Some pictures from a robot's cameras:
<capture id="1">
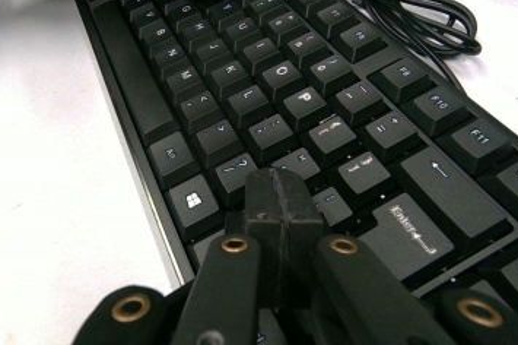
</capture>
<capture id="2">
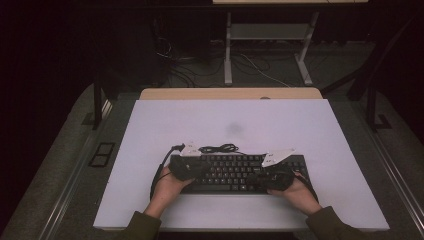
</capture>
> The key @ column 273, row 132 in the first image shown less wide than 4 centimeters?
yes
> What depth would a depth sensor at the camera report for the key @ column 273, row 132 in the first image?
Estimated at 12.5 centimeters.
